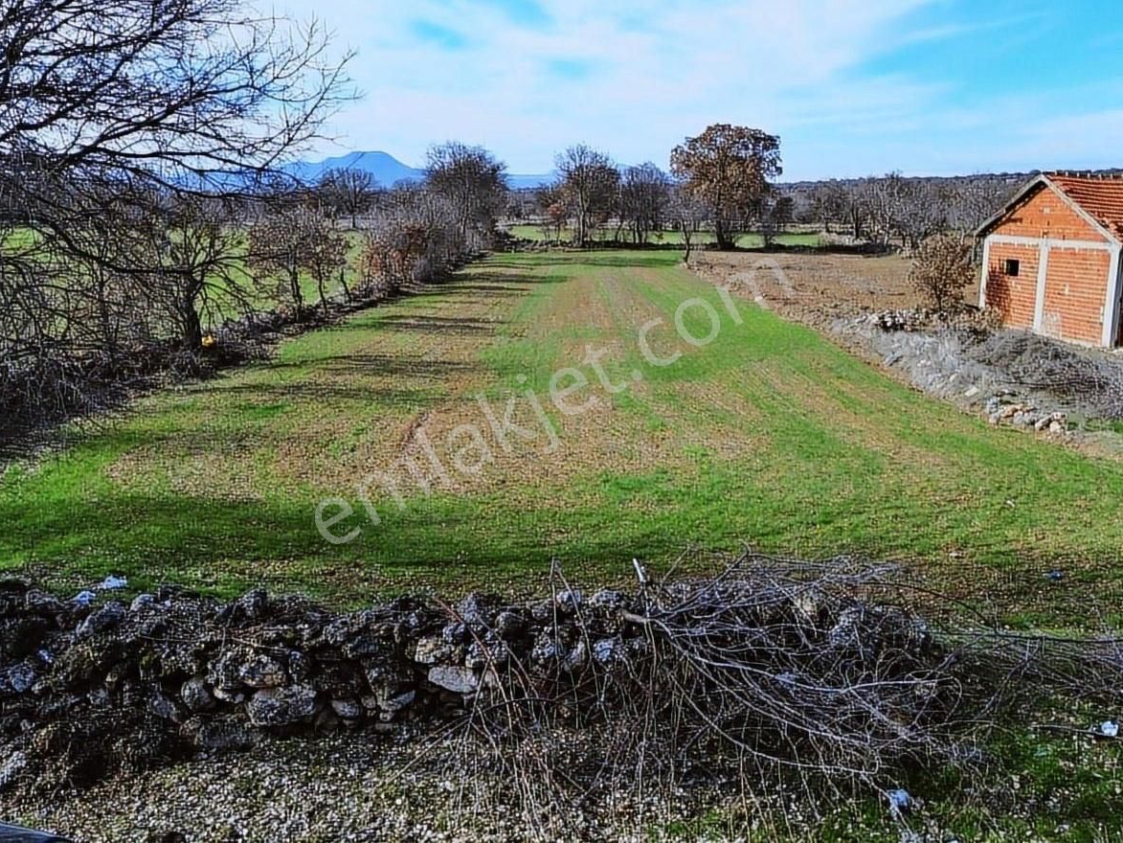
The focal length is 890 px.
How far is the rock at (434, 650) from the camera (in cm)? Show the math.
Opposite edges: (414, 650), (455, 650)
True span ≈ 19.1 cm
Span in the image = 455 − 414 = 41 px
Depth = focal length × true span ÷ span in the image = 890 × 19.1 ÷ 41 = 414.6 cm
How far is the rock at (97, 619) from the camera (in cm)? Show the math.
Opposite edges: (76, 632), (123, 607)
True span ≈ 26.6 cm
Span in the image = √((123 − 76)² + (632 − 607)²) = 53 px
Depth = focal length × true span ÷ span in the image = 890 × 26.6 ÷ 53 = 446.7 cm
